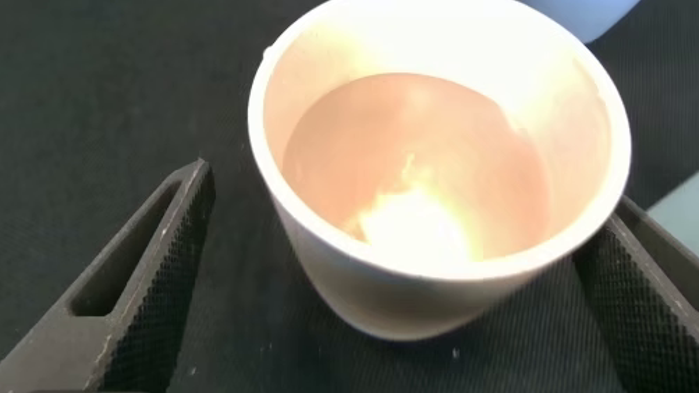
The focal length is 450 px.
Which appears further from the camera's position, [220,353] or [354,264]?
[220,353]

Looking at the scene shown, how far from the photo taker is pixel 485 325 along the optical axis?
0.169 meters

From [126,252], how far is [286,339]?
89 mm

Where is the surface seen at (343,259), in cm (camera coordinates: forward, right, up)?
(8.0, -0.1, -1.1)

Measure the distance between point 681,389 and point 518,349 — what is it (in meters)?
0.093

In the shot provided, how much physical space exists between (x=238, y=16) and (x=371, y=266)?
0.217 m

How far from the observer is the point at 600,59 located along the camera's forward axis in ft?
0.764

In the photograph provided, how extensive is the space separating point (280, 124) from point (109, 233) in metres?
0.115

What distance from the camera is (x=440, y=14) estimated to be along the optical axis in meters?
0.106

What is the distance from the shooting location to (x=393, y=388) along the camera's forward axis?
0.517ft

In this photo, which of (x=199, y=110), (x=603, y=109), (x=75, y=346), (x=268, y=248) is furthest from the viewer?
(x=199, y=110)

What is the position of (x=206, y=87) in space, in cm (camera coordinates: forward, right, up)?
(22.3, -7.1, 5.5)

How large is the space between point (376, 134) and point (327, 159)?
0.016 metres

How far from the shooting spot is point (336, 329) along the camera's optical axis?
167mm

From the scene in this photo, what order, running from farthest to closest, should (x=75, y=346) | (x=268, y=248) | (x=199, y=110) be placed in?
(x=199, y=110)
(x=268, y=248)
(x=75, y=346)

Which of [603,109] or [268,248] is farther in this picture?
[268,248]

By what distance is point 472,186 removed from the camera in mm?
126

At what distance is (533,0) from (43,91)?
0.255 metres

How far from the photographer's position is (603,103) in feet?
0.299

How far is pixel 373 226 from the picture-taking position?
5.43 inches

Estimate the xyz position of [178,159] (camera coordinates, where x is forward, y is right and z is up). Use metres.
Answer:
(0.201, -0.077, 0.017)

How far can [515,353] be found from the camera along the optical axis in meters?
0.164
